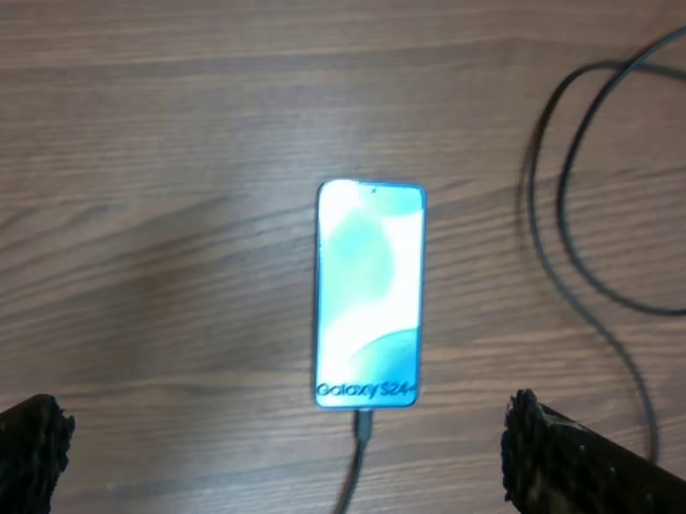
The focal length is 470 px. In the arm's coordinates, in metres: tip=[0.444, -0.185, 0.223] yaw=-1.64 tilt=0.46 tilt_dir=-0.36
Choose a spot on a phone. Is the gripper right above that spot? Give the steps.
Phone: at (370, 214)
Where the gripper would land: (242, 301)
Gap right in the image ≈ 0.087 m
Gap up in the image ≈ 0.061 m
Image right, in the arm's axes = (cos(yaw), sin(yaw)) = (cos(-1.64), sin(-1.64)) = (-0.069, -0.998)
Image up, in the arm's axes = (-sin(yaw), cos(yaw)) = (0.998, -0.069)
Move = gap right * image right + gap up * image up = 0.087 * (-0.069, -0.998) + 0.061 * (0.998, -0.069) = (0.055, -0.091) m
Target = tip + move = (0.444, -0.185) + (0.055, -0.091) = (0.499, -0.276) m
Distance to move = sqrt(0.055^2 + (-0.091)^2) = 0.106 m
Lined up (within 0.02 m)? 0.106 >= 0.02, so no
